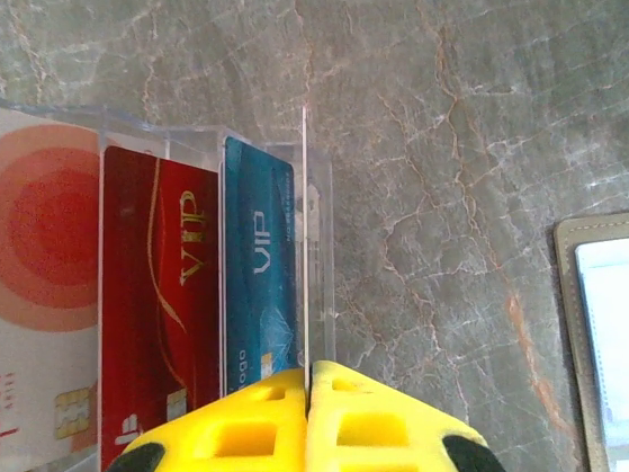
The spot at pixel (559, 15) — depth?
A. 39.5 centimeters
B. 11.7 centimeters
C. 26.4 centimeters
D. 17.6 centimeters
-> D
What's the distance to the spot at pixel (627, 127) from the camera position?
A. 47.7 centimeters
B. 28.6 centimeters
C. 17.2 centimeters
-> C
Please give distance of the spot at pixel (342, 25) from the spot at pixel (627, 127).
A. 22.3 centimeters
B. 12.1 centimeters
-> B
